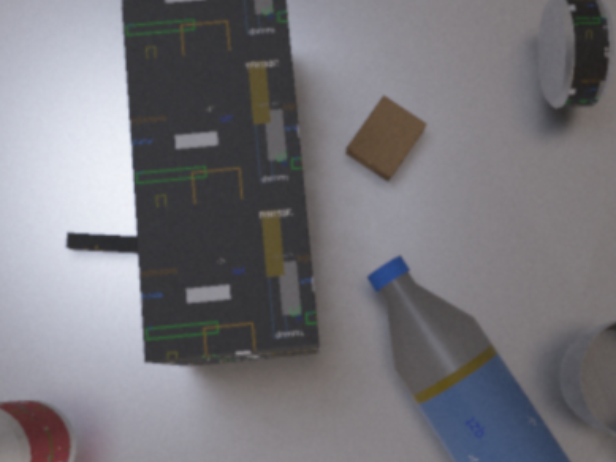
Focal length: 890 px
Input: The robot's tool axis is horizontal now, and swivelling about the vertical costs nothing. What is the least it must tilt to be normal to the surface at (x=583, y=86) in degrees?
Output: 32 deg.
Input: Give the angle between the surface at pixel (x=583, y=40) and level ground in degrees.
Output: 11 deg.
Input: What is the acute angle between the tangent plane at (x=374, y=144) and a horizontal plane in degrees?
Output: 0 deg.
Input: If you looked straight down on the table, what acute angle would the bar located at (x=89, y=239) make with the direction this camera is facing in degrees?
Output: 84 deg.
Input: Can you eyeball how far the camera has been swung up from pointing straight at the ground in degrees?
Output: 9 deg.
